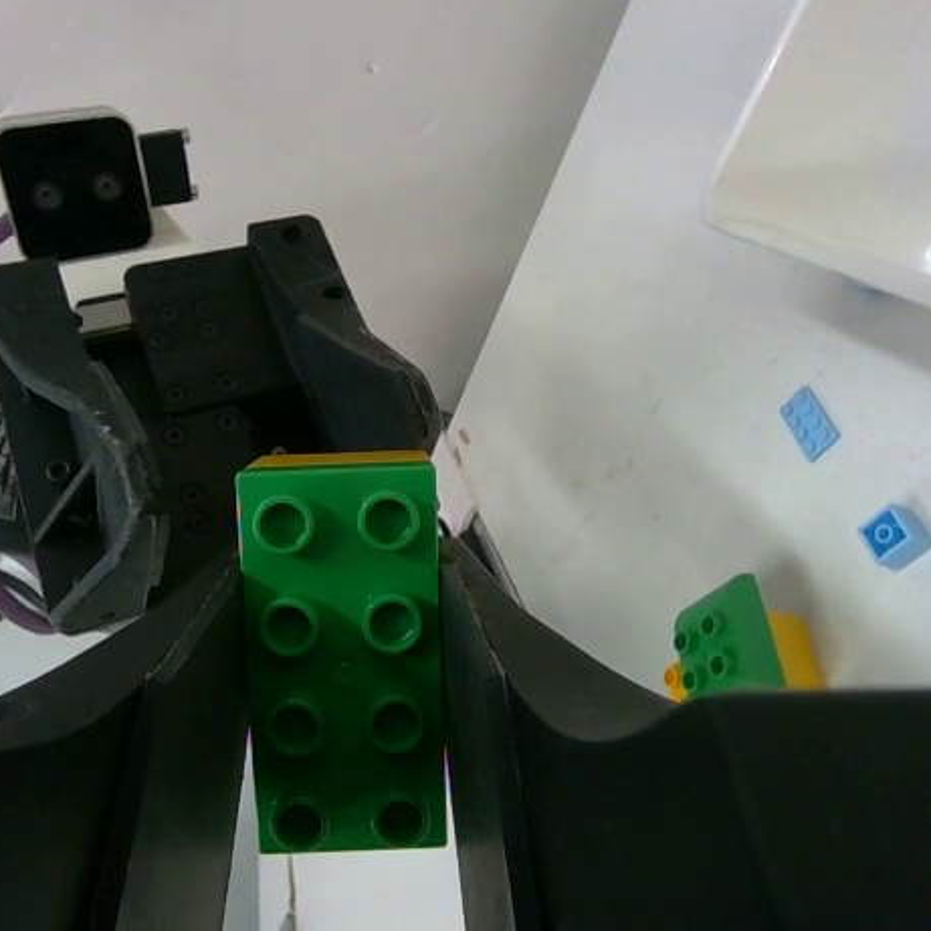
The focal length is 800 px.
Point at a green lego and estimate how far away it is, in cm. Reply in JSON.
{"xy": [726, 647], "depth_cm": 30.1}
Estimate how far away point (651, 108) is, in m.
0.531
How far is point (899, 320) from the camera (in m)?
0.303
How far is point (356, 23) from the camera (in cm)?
64.9
